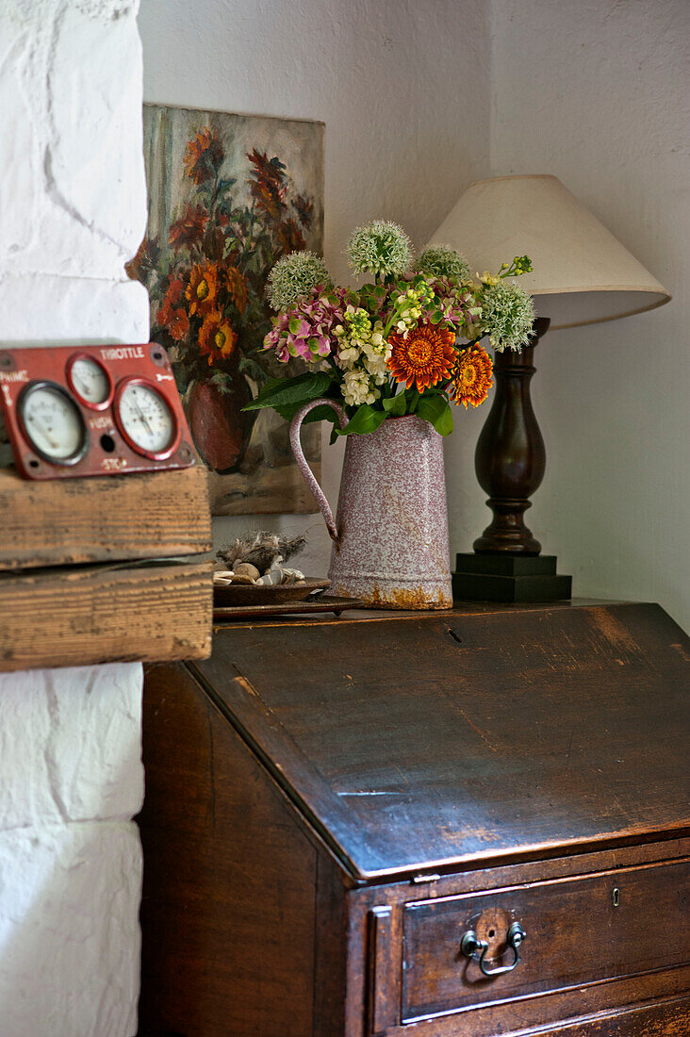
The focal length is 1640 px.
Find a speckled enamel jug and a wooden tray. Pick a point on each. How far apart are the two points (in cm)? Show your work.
Speckled enamel jug: pixel (387, 516), depth ≈ 218.5 cm
Wooden tray: pixel (289, 608), depth ≈ 205.4 cm
Difference across the image ≈ 17.1 cm
Depth difference = 218.5 − 205.4 = 13.1 cm
Straight-line distance = √(difference across the image² + depth difference²) = √(17.1² + 13.1²) = 21.5 cm
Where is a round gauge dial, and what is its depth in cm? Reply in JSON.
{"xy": [53, 423], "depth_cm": 164.6}
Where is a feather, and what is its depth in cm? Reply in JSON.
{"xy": [261, 550], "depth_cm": 220.1}
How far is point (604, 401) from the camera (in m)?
2.566
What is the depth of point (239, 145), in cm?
241.3
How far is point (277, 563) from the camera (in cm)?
219.1
